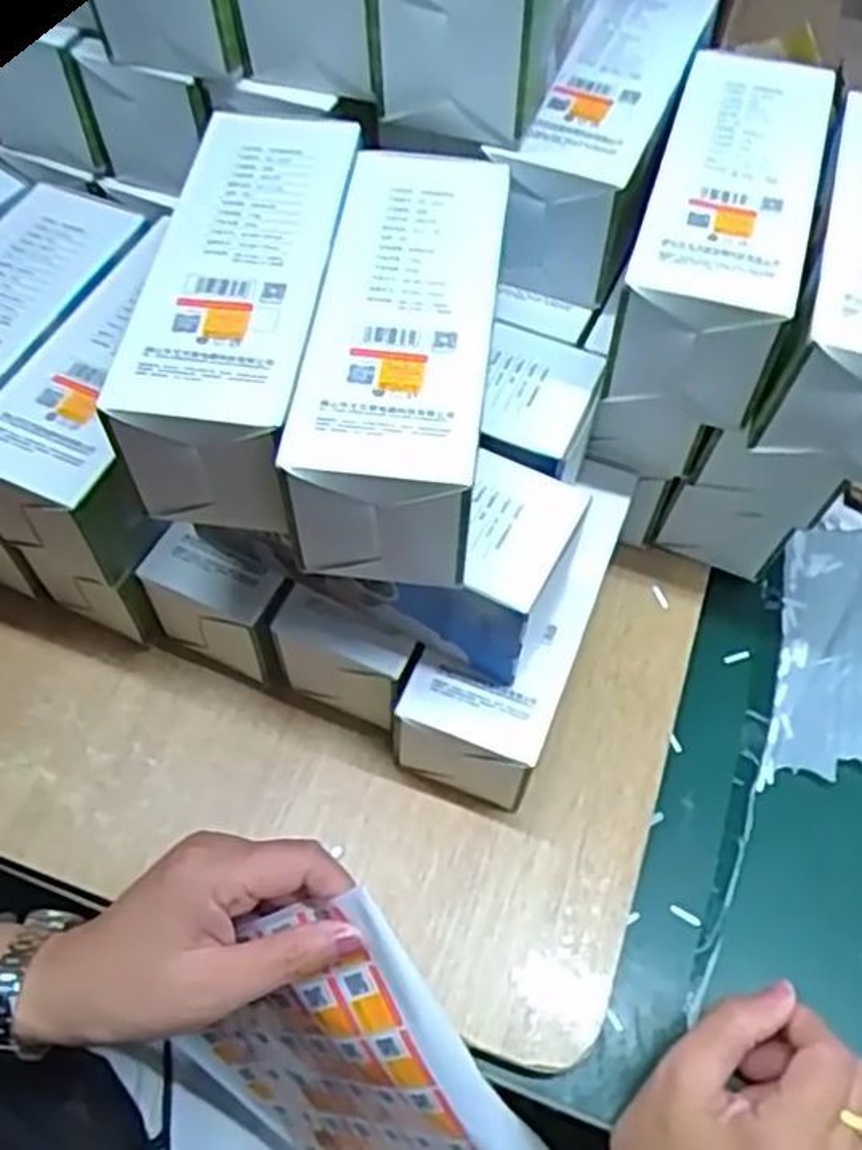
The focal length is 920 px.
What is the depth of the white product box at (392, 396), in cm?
38.1
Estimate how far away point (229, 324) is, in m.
0.358
